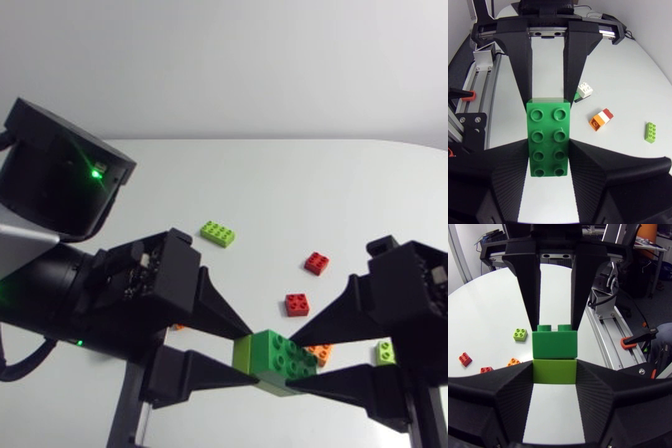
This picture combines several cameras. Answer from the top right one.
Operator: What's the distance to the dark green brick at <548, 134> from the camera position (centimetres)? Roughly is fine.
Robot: ~10 centimetres
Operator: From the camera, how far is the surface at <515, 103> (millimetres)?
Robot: ~371 millimetres
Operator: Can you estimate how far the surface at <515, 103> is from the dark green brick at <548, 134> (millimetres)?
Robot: ~294 millimetres
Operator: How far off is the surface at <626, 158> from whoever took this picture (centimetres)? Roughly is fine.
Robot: ~5 centimetres
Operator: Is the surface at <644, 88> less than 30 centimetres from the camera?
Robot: No
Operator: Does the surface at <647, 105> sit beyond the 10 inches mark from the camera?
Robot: Yes
